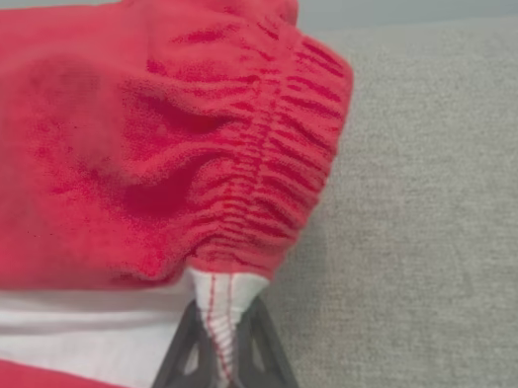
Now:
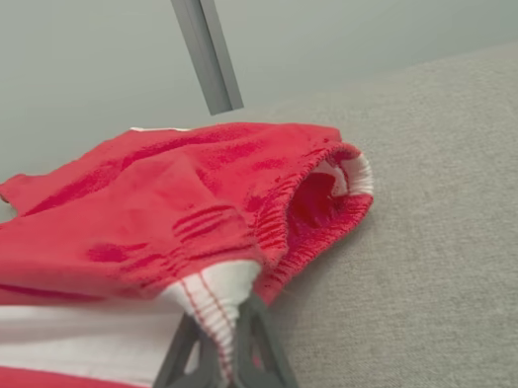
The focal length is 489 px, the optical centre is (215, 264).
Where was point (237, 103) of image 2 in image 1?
hidden
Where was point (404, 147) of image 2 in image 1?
[430, 167]
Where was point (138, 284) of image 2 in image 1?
moved
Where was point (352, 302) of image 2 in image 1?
out of view
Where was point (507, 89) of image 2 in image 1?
out of view
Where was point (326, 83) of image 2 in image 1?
[315, 23]
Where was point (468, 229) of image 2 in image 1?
out of view
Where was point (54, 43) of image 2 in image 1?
out of view
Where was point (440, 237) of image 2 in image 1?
out of view
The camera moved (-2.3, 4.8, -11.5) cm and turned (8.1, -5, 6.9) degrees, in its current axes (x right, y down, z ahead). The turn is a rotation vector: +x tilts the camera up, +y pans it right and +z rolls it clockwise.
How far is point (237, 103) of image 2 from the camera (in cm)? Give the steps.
Same point in image 1: hidden, so can't triangulate
Depth ~ 74.8 cm
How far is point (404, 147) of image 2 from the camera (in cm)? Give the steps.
Same point in image 1: (430, 167)
Lens distortion: small
Without the rotation = (430, 167) rotated by (-8.1, 5, -6.9) degrees = (468, 207)
Disparity in x = 468 - 404 = 64 px
Pixels from centre = 468 - 215 = 253 px
Depth = (focal length * move right - pixels from centre * move ahead) / disparity = (489 * (-2.3) - 253 * (-11.5)) / 64 = (-1124.7 - (-2909.5)) / 64 = 1784.8 / 64 = 27.9 cm
